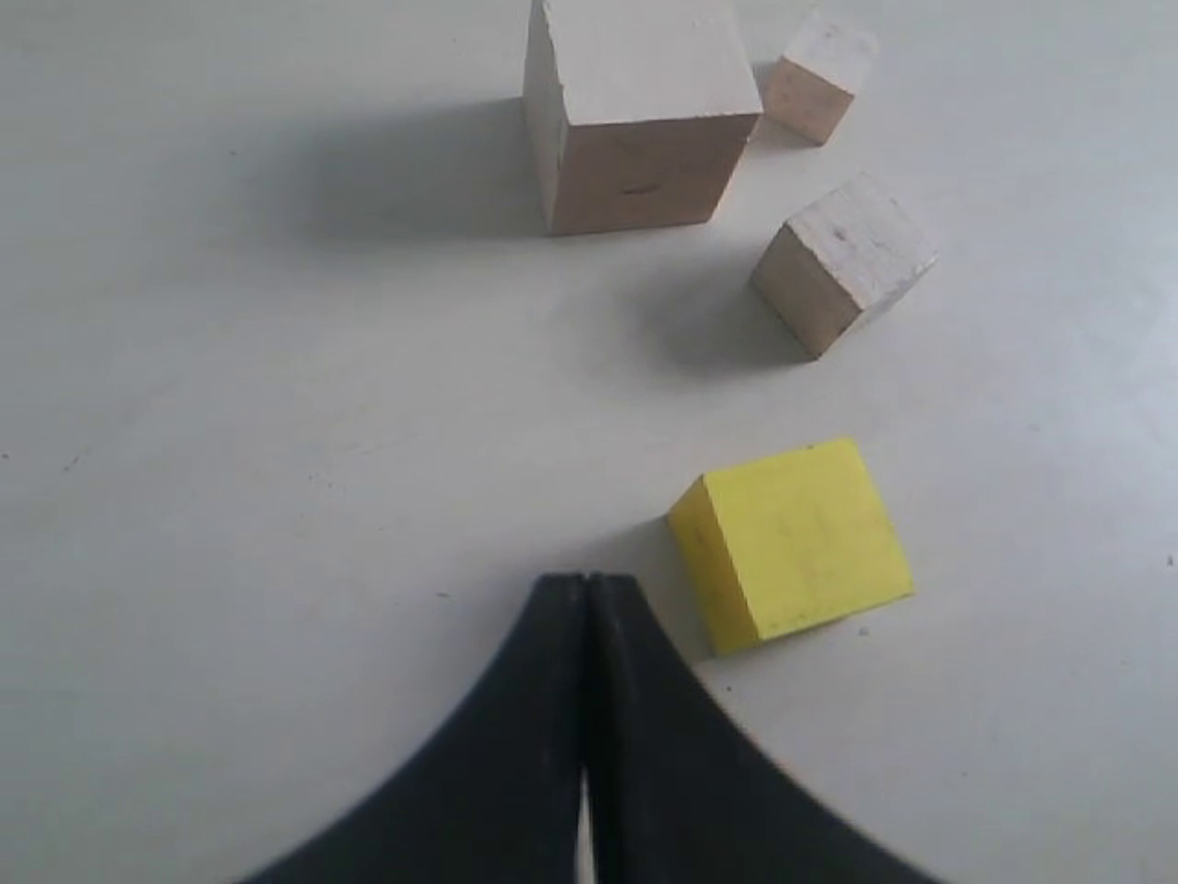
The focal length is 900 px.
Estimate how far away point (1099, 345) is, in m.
0.432
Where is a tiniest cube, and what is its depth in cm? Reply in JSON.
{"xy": [819, 74], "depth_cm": 42.2}
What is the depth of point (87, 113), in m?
0.410
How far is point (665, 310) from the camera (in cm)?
40.9
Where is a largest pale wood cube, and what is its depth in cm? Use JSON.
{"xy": [635, 113], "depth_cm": 34.5}
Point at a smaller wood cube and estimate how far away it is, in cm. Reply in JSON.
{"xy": [843, 258], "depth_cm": 36.6}
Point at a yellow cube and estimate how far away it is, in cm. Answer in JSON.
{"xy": [794, 542], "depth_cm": 30.5}
